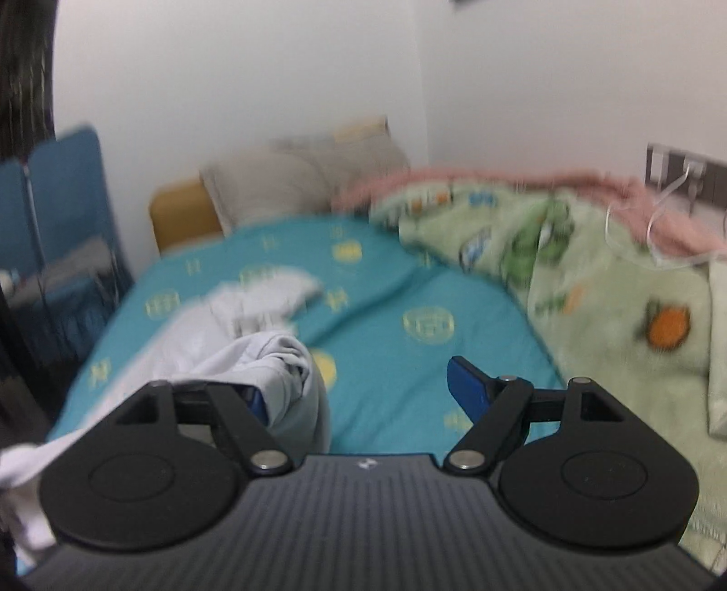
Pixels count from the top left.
Find the distance between the surface at <271, 117> and the camera. No need to be exact. Use a full sentence.
The surface at <271, 117> is at a depth of 109 centimeters.
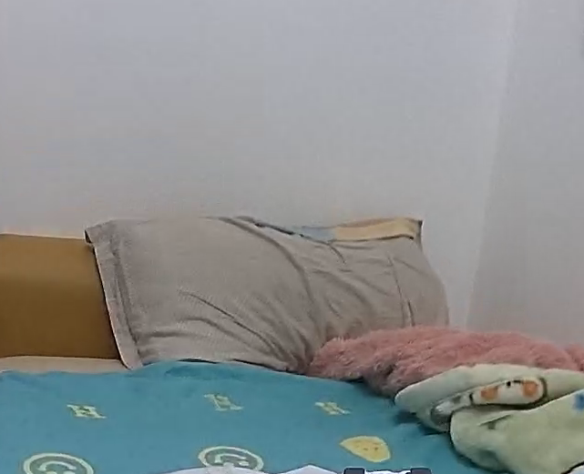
Find the distance between the surface at <257, 65> and the camera. No need to be exact. Use a full sentence.
The surface at <257, 65> is at a depth of 138 centimeters.
